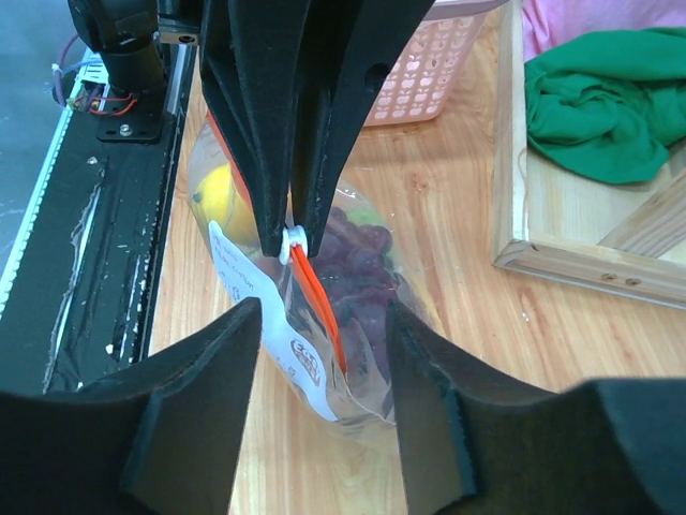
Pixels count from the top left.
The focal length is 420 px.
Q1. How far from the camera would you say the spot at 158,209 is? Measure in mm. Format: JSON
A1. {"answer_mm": 438}

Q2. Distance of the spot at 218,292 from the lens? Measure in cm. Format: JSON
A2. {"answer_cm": 39.4}

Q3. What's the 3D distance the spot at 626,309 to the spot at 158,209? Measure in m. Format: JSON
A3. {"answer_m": 0.495}

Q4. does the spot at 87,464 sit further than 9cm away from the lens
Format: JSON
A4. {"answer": false}

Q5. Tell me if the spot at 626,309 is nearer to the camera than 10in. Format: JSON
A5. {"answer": false}

